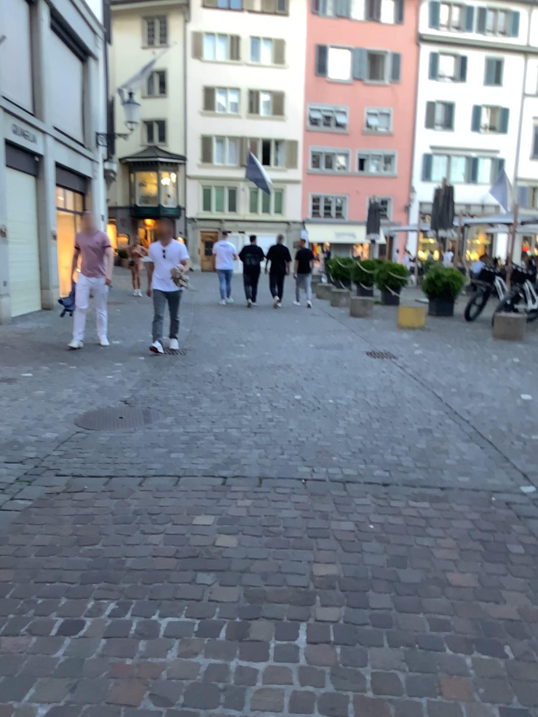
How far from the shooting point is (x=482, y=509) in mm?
3020

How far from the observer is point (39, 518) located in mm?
2941

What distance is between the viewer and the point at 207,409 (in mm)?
4879

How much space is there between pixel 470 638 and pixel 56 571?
1.61 meters

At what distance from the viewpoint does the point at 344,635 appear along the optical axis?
1995 millimetres

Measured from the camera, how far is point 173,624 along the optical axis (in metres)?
2.05

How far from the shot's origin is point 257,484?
333cm

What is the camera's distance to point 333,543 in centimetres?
264

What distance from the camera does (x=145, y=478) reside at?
11.2 feet

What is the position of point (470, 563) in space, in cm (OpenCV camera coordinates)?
(85, 89, 249)

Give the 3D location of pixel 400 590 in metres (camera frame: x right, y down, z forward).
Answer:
(0.51, 0.92, 2.26)

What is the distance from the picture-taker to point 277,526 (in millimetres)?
2801

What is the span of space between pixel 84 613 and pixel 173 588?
1.10 feet

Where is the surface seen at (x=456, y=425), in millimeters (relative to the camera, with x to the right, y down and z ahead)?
(1436, 571, 4496)

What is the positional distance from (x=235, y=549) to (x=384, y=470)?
1.30m

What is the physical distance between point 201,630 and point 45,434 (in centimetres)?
267
